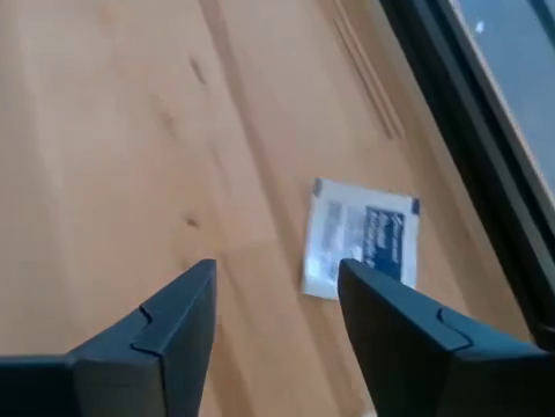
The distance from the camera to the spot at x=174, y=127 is 16.8cm.
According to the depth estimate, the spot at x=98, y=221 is 15.1cm from the camera.
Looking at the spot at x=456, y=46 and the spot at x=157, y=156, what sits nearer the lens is the spot at x=157, y=156.
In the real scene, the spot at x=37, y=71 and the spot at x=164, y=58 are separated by 5.7cm, point to point.
